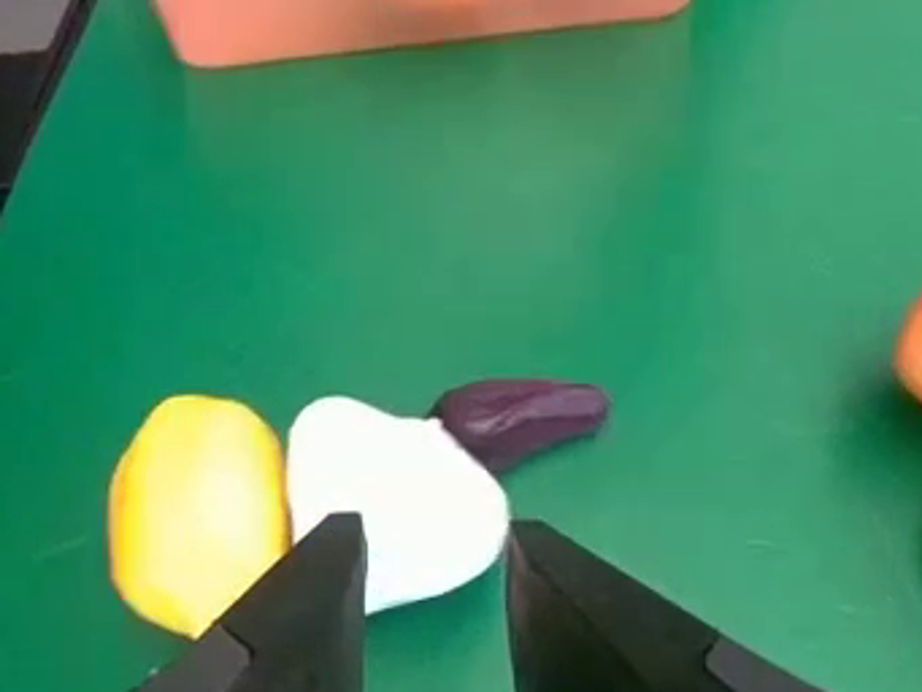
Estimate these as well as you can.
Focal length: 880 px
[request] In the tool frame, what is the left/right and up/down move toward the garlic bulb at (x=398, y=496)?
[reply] 0.1 centimetres left and 4.1 centimetres down
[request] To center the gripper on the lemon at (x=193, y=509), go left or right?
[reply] Left
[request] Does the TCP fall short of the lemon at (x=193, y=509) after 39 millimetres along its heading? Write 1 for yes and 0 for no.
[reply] 1
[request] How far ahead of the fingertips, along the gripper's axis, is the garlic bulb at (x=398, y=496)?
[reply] 9.5 centimetres
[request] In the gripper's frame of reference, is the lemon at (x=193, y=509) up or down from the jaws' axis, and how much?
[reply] 4.5 centimetres down
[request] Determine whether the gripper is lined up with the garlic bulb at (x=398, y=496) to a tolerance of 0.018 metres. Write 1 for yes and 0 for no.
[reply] 0
